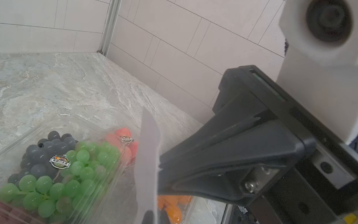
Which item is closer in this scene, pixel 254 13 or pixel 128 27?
pixel 254 13

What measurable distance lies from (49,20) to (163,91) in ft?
1.563

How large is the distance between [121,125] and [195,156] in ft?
1.329

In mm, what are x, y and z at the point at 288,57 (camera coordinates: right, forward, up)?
(67, 130, 32)

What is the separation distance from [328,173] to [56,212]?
0.836 ft

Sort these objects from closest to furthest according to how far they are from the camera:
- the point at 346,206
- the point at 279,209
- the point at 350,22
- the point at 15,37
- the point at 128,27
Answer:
the point at 350,22 → the point at 346,206 → the point at 279,209 → the point at 15,37 → the point at 128,27

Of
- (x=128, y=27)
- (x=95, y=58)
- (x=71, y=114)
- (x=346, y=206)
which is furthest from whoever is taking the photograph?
(x=128, y=27)

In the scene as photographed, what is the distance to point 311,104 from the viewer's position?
0.125 m

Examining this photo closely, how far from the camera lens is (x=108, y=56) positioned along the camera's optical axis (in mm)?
881

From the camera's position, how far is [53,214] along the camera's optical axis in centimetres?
21.4

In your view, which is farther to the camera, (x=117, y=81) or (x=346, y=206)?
(x=117, y=81)

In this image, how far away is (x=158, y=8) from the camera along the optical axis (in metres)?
0.735

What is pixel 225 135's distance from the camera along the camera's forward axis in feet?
0.382

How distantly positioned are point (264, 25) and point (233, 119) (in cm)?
61.1

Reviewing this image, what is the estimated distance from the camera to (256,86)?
0.414 ft

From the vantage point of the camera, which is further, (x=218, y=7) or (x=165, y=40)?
(x=165, y=40)

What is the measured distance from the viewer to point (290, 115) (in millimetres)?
117

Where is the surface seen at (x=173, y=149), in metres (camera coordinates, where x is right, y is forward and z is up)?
(-0.004, 0.121, -0.022)

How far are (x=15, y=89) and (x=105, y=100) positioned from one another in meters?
0.209

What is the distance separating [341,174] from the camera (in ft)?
0.358

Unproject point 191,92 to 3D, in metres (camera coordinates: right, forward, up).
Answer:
(0.042, 0.786, 0.071)

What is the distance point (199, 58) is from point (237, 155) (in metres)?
0.658

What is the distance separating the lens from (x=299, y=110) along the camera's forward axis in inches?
4.74
